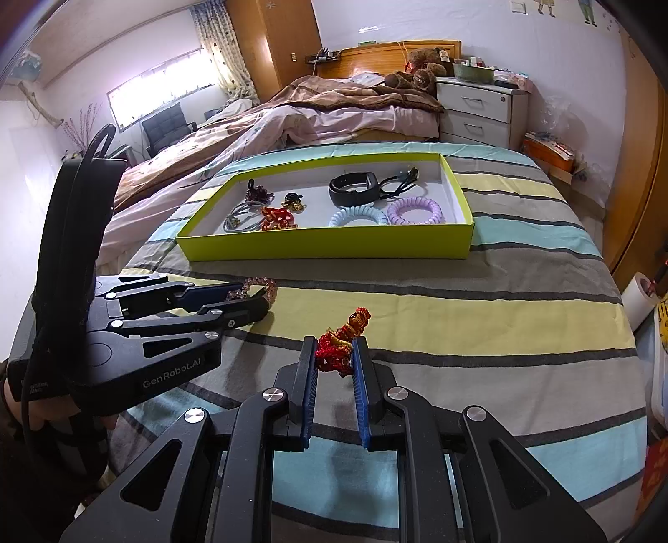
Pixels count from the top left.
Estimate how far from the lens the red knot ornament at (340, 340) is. 12.4 cm
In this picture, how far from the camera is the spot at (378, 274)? 19.3 cm
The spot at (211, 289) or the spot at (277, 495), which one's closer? the spot at (277, 495)
